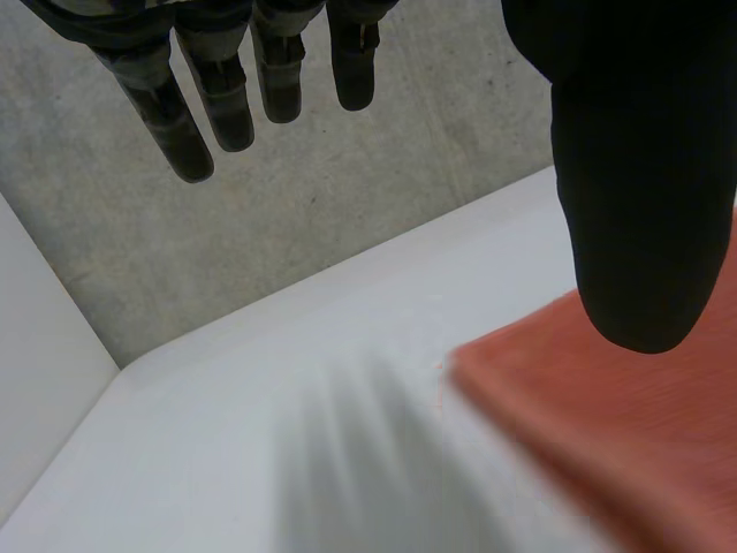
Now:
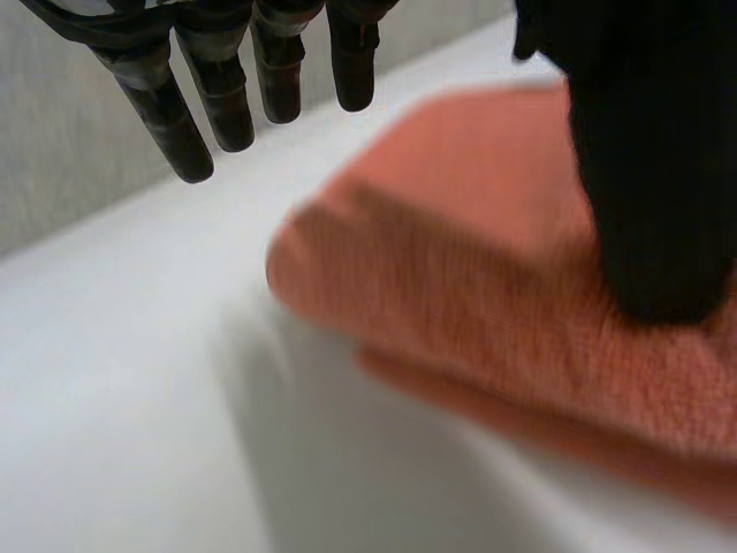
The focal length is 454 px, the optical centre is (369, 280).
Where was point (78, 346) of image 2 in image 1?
[348, 386]
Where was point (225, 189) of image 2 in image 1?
[442, 256]
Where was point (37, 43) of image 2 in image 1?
[295, 135]
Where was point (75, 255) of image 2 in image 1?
[308, 307]
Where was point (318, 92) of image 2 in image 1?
[515, 170]
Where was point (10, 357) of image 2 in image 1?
[286, 390]
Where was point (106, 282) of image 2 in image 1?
[352, 333]
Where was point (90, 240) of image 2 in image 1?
[317, 295]
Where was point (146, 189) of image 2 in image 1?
[357, 254]
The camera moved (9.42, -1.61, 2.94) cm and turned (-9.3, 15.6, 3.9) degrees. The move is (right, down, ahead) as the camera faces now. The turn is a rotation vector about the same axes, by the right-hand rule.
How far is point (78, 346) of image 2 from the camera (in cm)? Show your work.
Match in image 1: (348, 386)
Lens distortion: small
Corrected for the turn = (348, 386) rotated by (9.3, -15.6, -3.9) degrees = (226, 319)
Parallax in x = 226 − 78 = 148 px
Pixels from centre = 226 − 369 = -143 px
Depth = (focal length × move right − pixels from centre × move ahead) / parallax = (454 × 9.42 − (-143) × 2.94) / 148 = (4276.68 − (-420.42)) / 148 = 4697.1 / 148 = 31.7 cm
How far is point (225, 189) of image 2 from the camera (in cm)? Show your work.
Match in image 1: (442, 256)
Lens distortion: small
Corrected for the turn = (442, 256) rotated by (9.3, -15.6, -3.9) degrees = (313, 180)
Parallax in x = 313 − 225 = 88 px
Pixels from centre = 313 − 369 = -56 px
Depth = (focal length × move right − pixels from centre × move ahead) / parallax = (454 × 9.42 − (-56) × 2.94) / 88 = (4276.68 − (-164.64)) / 88 = 4441.32 / 88 = 50.5 cm
